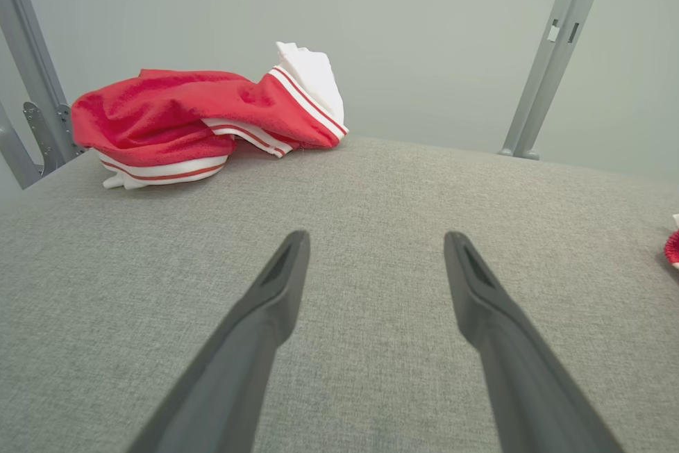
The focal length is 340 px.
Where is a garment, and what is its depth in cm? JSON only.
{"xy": [160, 122], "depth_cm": 24.5}
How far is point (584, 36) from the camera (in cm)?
58.1
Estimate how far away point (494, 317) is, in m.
0.078
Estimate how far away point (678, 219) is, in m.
0.272
